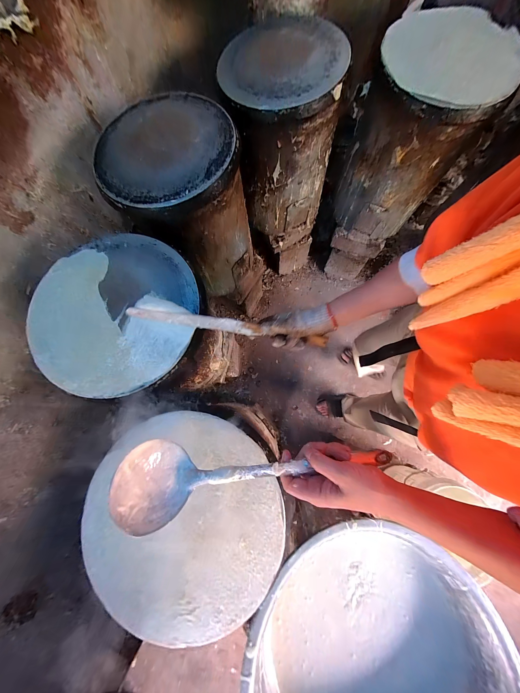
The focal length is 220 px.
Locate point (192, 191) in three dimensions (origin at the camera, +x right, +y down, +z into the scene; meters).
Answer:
(-0.162, -0.371, 0.529)

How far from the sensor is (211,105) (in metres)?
0.586

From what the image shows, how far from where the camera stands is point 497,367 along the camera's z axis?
165 millimetres

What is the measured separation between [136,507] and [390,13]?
197.1cm

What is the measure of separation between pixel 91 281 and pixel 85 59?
723mm

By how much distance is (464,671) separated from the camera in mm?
509

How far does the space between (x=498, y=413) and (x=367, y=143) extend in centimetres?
93.6

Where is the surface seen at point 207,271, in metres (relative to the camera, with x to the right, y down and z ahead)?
(-0.194, -0.275, 0.810)

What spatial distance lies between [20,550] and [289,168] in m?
1.432

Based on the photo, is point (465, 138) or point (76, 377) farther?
point (465, 138)

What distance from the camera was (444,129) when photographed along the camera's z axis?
59.3cm

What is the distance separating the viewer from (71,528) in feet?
2.498

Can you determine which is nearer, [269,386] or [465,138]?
[465,138]

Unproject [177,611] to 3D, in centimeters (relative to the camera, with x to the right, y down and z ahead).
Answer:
(-14.1, 45.1, 37.6)

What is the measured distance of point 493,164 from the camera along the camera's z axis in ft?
2.310

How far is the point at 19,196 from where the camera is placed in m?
0.585

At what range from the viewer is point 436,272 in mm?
210

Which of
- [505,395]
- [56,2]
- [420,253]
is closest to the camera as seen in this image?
[505,395]

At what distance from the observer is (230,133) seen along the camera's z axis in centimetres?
55.9

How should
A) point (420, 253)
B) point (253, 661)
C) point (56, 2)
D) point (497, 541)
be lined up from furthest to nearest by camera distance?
point (56, 2) > point (253, 661) > point (420, 253) > point (497, 541)

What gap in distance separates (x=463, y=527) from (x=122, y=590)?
0.532 m

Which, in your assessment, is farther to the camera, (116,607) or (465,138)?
(465,138)

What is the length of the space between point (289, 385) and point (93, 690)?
42.89 inches
